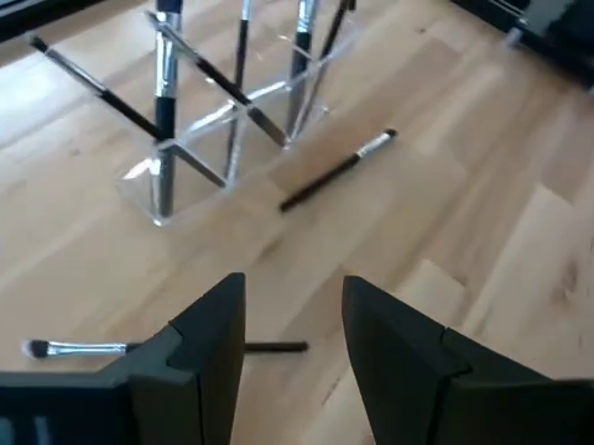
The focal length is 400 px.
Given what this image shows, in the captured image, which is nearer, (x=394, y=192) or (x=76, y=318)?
(x=76, y=318)

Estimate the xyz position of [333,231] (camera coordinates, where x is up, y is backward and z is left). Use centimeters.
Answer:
(-0.7, -28.7, -2.5)

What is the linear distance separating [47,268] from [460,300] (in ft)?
0.875

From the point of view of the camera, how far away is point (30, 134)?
10.52 inches

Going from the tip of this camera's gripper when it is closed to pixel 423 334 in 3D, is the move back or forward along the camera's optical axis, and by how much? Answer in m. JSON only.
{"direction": "back", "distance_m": 0.036}

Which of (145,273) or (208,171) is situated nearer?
(145,273)

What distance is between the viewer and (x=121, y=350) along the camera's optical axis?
213 millimetres

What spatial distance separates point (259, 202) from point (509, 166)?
0.232 metres

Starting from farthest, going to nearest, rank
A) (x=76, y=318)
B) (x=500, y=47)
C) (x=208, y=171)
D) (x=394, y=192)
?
(x=500, y=47) → (x=394, y=192) → (x=208, y=171) → (x=76, y=318)

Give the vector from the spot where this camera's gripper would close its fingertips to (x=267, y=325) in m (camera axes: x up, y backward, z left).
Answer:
(-0.042, -0.131, 0.019)

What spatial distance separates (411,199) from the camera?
1.050 ft

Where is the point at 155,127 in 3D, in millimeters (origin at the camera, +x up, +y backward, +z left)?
(53, -219, 79)

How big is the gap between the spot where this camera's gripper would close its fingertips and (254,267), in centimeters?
15.1

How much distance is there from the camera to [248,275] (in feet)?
0.835

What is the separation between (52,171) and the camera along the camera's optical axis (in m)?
0.257

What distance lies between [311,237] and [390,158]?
0.356 feet

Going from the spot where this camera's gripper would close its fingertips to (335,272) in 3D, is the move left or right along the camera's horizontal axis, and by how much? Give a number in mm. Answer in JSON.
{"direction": "right", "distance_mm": 24}

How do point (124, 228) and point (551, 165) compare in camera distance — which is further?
point (551, 165)

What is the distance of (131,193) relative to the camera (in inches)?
10.36

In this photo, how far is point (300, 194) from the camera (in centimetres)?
29.5

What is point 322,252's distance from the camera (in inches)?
10.86

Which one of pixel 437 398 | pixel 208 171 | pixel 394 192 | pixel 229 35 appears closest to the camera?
pixel 437 398

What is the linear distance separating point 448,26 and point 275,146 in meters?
0.290

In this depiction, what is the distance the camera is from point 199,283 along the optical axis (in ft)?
0.799

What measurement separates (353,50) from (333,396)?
12.70 inches

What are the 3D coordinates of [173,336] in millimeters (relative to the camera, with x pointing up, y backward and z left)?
(-19, -66, 21)

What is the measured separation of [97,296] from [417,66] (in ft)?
1.193
